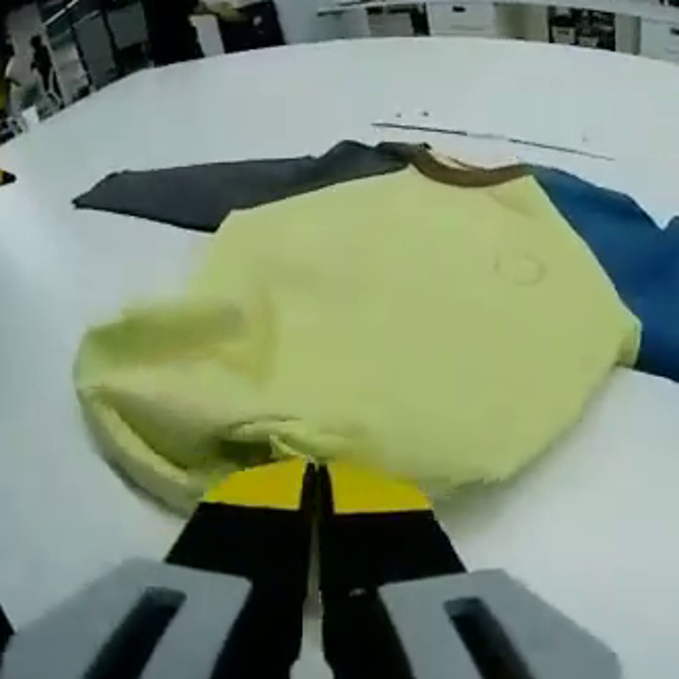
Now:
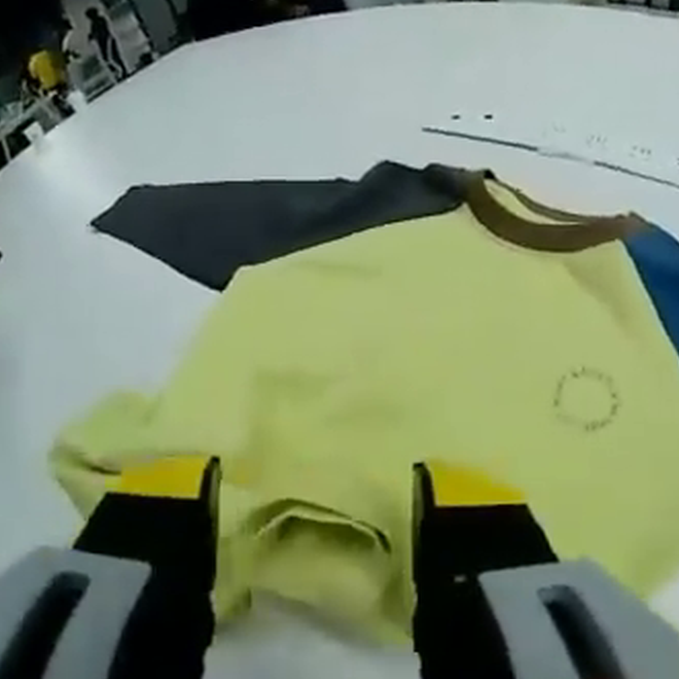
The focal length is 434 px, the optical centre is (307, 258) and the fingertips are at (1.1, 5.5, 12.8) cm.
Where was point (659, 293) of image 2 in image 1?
[566, 207]
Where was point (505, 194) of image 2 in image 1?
[440, 157]
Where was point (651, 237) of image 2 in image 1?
[558, 176]
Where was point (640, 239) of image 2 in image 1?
[549, 176]
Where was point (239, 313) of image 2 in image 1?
[234, 239]
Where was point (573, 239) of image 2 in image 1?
[495, 178]
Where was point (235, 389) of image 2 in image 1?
[239, 284]
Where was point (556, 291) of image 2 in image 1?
[486, 211]
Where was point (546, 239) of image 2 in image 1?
[474, 180]
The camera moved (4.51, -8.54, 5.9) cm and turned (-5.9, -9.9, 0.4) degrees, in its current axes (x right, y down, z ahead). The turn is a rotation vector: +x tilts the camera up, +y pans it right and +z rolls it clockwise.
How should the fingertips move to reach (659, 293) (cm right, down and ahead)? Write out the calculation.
Same point in image 1: (566, 207)
Lens distortion: too large to triangulate
Depth by eye ≈ 17.8 cm
Right of the camera ≈ 19.0 cm
Down from the camera ≈ 1.9 cm
Offset = (right, down, depth) − fingertips = (19.0, 1.9, 17.8) − (1.1, 5.5, 12.8) = (17.9, -3.6, 5.0) cm
Would closing now pinch that exact spot? no
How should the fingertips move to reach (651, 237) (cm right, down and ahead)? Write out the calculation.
Same point in image 1: (558, 176)
Lens distortion: too large to triangulate
Depth by eye ≈ 20.0 cm
Right of the camera ≈ 20.5 cm
Down from the camera ≈ -1.2 cm
Offset = (right, down, depth) − fingertips = (20.5, -1.2, 20.0) − (1.1, 5.5, 12.8) = (19.4, -6.7, 7.2) cm
Would closing now pinch that exact spot? no
